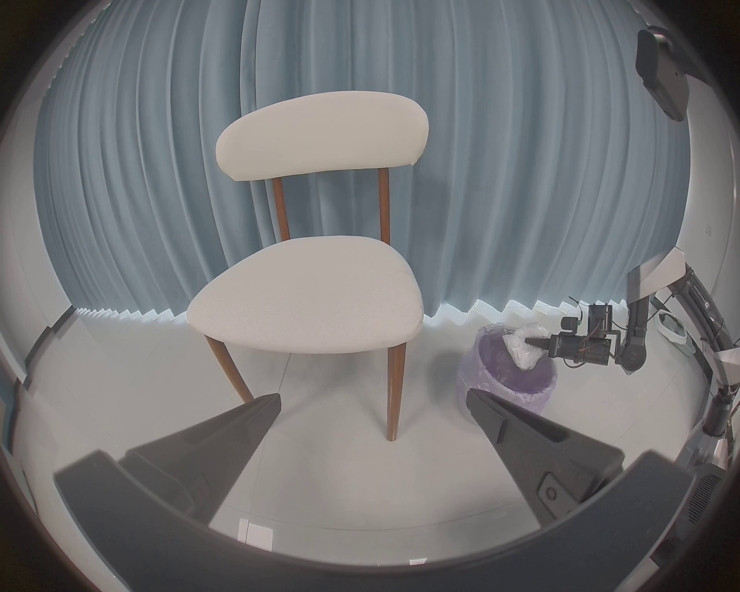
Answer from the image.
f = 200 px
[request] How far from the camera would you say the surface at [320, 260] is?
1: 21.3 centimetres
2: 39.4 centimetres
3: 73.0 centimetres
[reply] 2: 39.4 centimetres
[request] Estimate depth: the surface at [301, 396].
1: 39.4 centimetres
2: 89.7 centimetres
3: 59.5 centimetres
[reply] 3: 59.5 centimetres
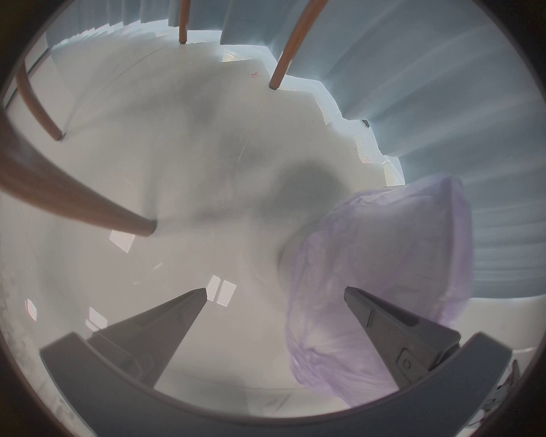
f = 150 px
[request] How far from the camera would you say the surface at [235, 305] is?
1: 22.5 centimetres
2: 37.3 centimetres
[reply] 1: 22.5 centimetres
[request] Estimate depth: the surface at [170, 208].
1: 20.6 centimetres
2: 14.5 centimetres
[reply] 1: 20.6 centimetres
